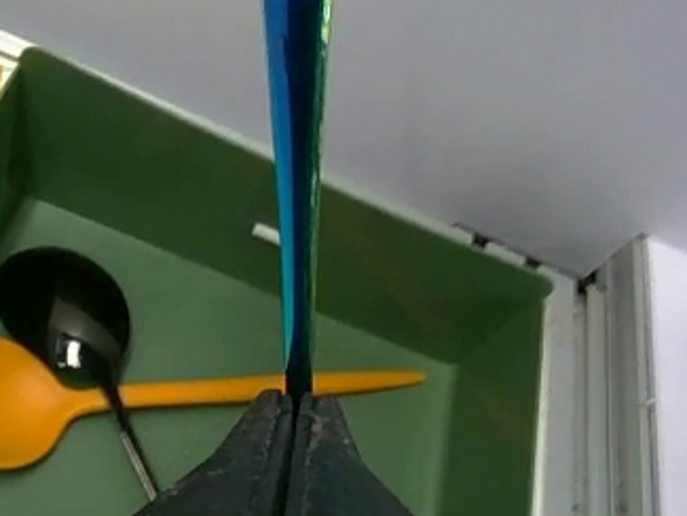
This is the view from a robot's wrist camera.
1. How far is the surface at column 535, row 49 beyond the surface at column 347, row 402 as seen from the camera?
Around 4.7 cm.
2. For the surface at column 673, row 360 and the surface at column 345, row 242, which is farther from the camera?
The surface at column 673, row 360.
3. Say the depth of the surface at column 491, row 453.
Around 27.6 cm.
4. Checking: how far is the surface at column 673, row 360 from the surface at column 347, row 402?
Around 17.3 cm.
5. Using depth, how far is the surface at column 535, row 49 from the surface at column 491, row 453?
Around 17.0 cm.
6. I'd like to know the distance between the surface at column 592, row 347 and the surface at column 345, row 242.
Around 18.0 cm.
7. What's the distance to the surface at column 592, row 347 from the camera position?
Around 40.5 cm.
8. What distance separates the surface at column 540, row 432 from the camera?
Around 25.8 cm.
